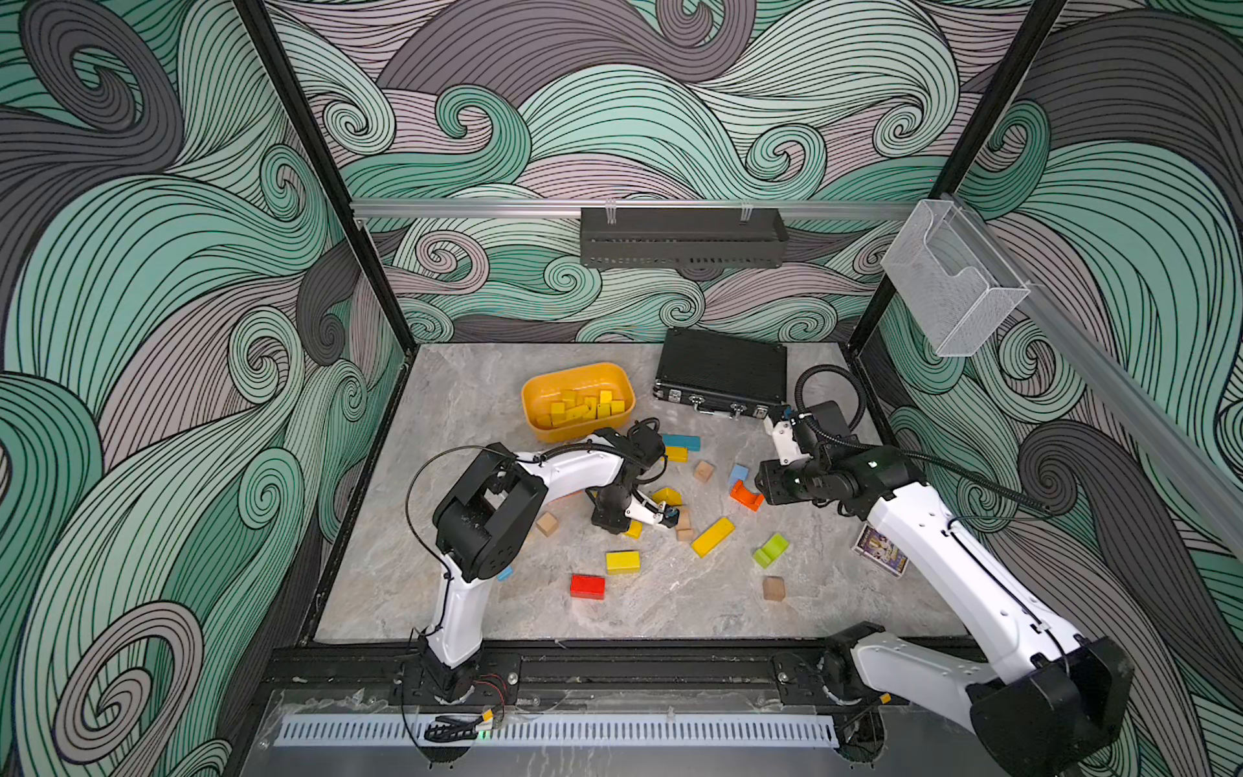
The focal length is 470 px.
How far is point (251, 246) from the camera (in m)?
0.735
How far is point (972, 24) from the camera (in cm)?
73.8
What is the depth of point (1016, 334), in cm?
79.1
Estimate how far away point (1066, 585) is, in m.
0.707
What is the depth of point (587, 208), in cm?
95.5
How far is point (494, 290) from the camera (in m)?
1.157
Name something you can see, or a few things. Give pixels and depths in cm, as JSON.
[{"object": "green arch block", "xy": [769, 553], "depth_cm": 86.7}, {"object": "white cable duct", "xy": [776, 730], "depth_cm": 71.4}, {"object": "yellow block near red", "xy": [615, 563], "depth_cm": 84.8}, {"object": "black electronics box", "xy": [691, 362], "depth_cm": 115.3}, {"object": "natural wood square block", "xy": [703, 471], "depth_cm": 97.3}]
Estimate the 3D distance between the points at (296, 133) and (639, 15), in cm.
62.6
